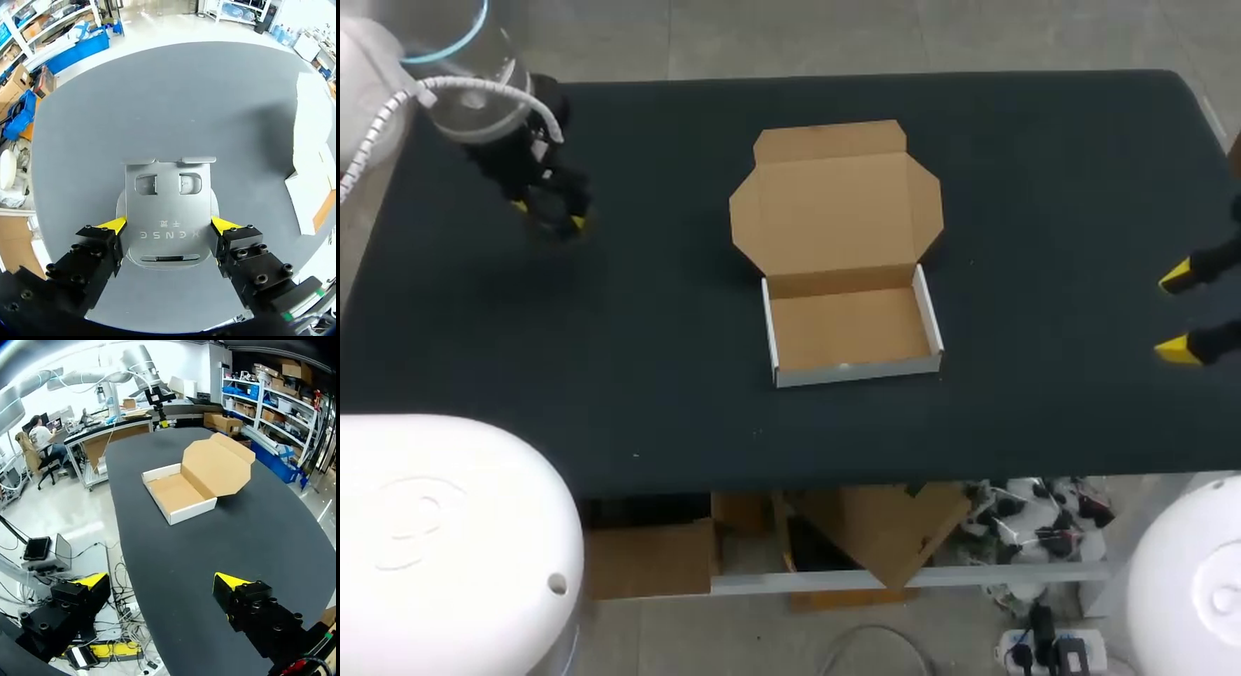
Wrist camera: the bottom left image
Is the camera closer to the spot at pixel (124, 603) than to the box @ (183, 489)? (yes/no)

No

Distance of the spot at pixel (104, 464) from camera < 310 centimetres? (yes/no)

Yes

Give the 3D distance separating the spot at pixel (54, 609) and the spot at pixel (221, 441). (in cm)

53.3 centimetres

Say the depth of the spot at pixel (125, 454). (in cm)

65.9 centimetres

